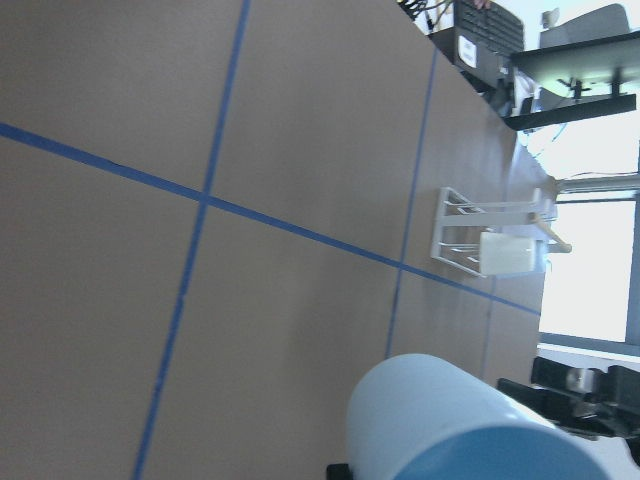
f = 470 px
The distance between the camera and the spot at pixel 353,83 comes out to 0.660 m.
The depth at the spot at pixel 255,29 is 0.526 m.
The camera is separated from the spot at pixel 191,287 by 0.469 m.
distance from the spot at pixel 353,83 to the spot at pixel 89,363 is roughly 0.488 m
Relative to the camera, the spot at pixel 1,265 sits at a depth of 0.346 m.
The estimated depth of the spot at pixel 87,218 from the camera is 0.392 m.
The depth at the spot at pixel 288,434 is 0.577 m.
The depth of the spot at pixel 89,363 is 0.395 m.
